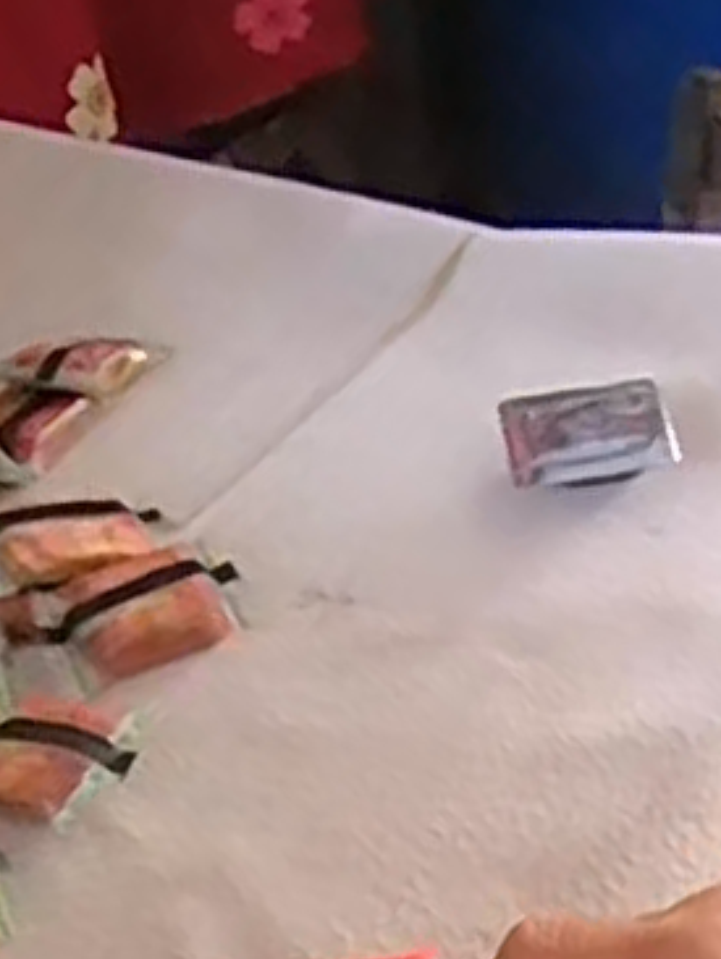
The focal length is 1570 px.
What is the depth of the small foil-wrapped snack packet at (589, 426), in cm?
59.5
